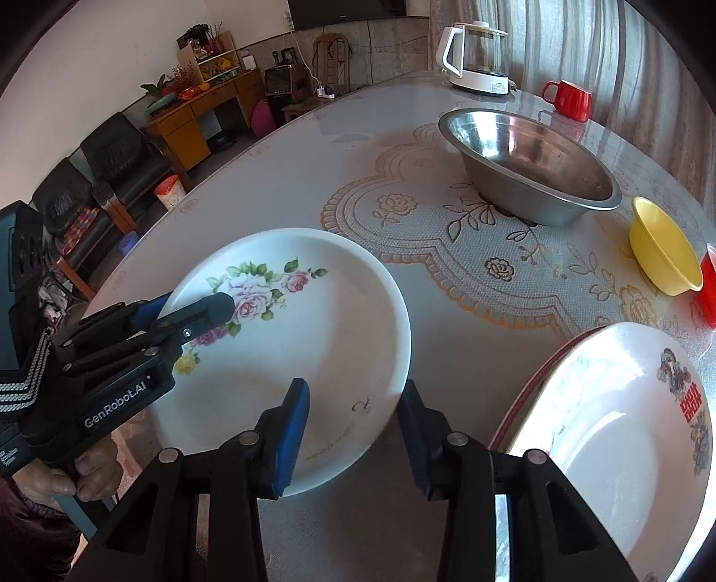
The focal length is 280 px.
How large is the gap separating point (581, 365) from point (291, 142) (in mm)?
378

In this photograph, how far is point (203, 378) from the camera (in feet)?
0.471

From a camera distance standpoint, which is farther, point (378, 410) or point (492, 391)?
point (492, 391)

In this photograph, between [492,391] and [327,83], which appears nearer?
[492,391]

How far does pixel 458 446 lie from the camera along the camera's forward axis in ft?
0.231

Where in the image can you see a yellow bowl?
(662, 260)

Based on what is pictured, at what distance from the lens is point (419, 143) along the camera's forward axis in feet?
0.875

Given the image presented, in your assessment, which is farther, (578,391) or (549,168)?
(549,168)

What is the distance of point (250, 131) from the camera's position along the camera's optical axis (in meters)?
2.215

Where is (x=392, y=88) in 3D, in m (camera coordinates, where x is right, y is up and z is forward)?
(0.083, 0.462, 0.422)

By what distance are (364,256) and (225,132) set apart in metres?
3.171

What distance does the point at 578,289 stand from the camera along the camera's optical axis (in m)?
0.149

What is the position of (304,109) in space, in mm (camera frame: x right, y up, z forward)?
(-336, 1459, 1556)

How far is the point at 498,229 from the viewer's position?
185 millimetres

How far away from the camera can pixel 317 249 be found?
157 millimetres

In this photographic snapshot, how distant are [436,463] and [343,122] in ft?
1.335

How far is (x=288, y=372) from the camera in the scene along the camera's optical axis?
0.473 ft

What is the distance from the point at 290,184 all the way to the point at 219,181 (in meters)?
0.115

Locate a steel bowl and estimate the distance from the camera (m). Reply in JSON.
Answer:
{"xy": [533, 166], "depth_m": 0.207}
